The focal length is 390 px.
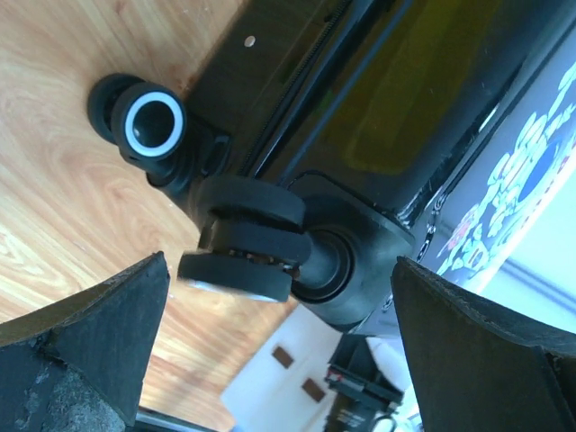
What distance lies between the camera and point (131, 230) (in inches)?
14.46

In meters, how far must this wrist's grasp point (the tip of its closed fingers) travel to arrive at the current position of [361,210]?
0.080

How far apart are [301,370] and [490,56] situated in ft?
1.874

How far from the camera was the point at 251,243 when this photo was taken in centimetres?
17.4

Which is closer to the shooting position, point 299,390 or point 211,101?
point 211,101

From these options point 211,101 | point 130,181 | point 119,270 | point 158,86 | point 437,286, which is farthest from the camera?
point 119,270

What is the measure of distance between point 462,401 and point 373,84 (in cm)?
17.7

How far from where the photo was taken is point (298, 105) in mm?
240

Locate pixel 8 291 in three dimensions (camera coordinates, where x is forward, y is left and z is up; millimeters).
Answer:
(312, 230, -62)

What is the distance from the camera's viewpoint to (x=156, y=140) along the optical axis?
277mm

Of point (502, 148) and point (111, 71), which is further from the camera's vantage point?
point (111, 71)

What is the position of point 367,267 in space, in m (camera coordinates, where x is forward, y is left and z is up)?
(0.212, -0.043, -0.028)

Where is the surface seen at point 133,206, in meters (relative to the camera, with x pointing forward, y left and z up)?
(0.354, 0.142, 0.009)

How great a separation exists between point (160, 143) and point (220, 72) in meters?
0.080

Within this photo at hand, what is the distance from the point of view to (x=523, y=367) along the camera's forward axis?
70mm

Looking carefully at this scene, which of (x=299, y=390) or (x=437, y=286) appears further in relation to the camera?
(x=299, y=390)

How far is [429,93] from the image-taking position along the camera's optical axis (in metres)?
0.209

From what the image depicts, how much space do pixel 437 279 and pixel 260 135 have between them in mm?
159

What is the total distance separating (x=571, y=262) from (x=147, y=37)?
2.838 feet

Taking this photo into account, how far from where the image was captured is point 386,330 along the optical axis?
10.79 inches

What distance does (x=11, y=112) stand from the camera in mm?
250

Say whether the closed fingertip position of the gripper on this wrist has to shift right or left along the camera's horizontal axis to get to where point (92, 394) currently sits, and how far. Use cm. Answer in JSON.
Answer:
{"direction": "left", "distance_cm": 4.2}

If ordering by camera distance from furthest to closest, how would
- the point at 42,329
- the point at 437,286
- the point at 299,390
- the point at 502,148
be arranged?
1. the point at 299,390
2. the point at 502,148
3. the point at 437,286
4. the point at 42,329

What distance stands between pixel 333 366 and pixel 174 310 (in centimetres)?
21.8

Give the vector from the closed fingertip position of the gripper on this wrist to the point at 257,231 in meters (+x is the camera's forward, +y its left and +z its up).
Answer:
(0.026, 0.010, 0.012)

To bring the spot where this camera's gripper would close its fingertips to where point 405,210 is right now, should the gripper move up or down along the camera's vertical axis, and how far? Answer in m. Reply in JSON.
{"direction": "up", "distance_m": 0.022}

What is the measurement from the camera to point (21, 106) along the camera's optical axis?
0.829ft
